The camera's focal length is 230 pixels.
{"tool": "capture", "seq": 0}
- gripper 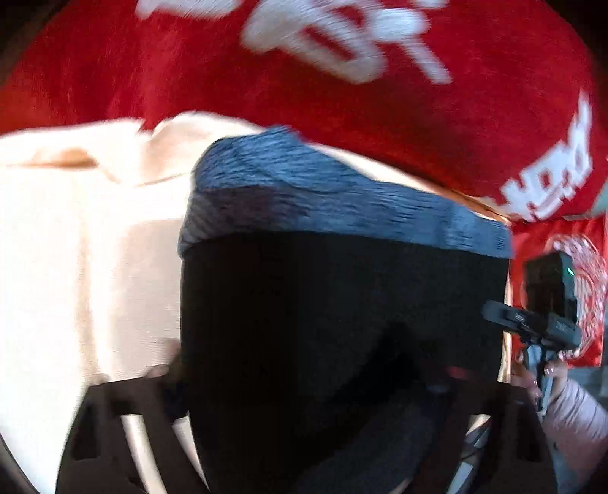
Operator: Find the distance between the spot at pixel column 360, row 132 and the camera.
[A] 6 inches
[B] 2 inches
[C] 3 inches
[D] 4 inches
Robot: [A] 6 inches
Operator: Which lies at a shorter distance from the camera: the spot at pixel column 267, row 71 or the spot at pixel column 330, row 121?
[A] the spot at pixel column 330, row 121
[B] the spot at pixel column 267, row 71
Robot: [B] the spot at pixel column 267, row 71
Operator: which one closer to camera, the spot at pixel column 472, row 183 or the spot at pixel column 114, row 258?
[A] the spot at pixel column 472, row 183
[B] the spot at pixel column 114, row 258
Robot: [B] the spot at pixel column 114, row 258
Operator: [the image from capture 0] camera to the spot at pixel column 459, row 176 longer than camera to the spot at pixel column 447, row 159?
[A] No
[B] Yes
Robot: [B] Yes
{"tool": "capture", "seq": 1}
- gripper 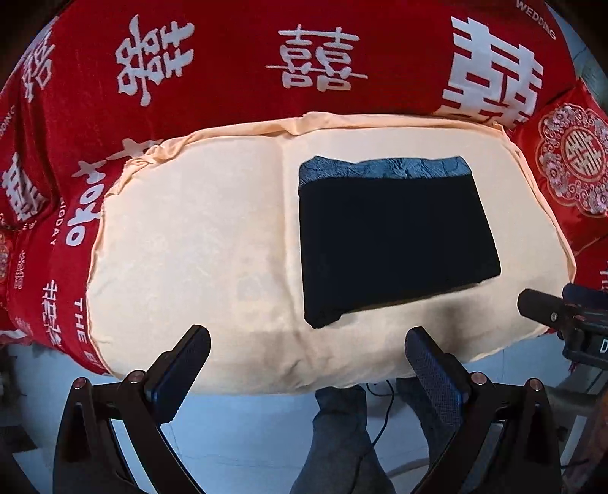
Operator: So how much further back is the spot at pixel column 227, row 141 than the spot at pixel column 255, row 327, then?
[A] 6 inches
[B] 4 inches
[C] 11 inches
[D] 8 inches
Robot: [B] 4 inches
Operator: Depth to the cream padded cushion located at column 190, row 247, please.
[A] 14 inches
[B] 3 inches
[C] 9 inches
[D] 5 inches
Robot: [A] 14 inches
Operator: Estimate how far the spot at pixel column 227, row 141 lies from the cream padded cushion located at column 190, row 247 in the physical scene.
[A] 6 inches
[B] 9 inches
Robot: [B] 9 inches
